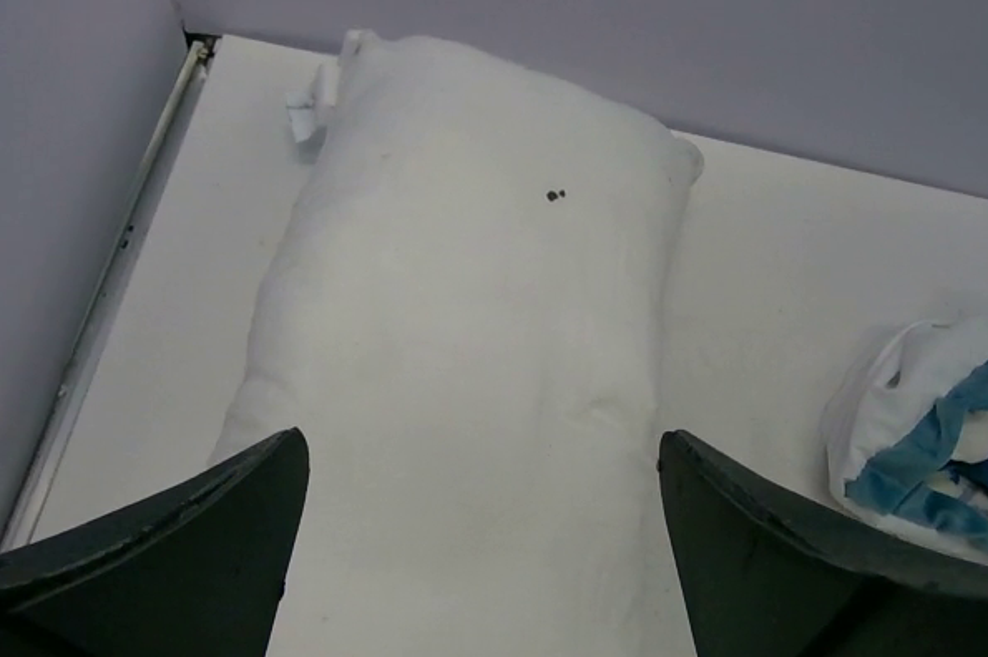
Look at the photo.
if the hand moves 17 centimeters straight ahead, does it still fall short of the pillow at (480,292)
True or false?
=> True
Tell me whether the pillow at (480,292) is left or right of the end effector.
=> Pretty sure it's left.
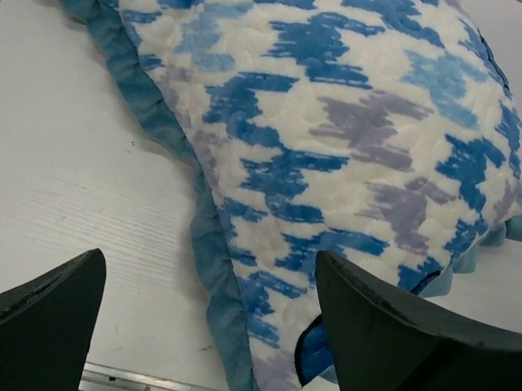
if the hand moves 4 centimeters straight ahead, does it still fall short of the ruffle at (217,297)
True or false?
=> True
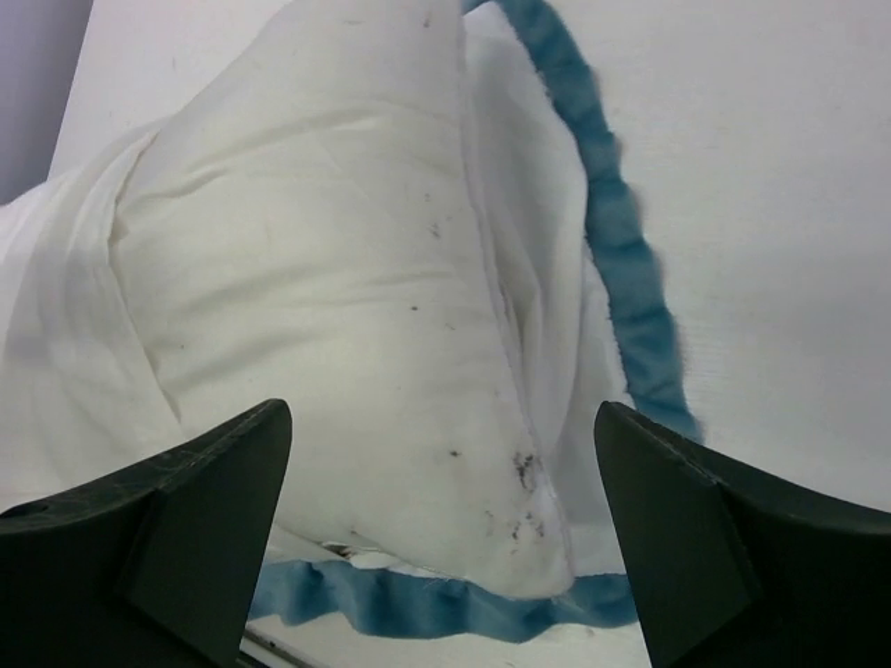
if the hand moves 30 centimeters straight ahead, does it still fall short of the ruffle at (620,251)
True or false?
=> False
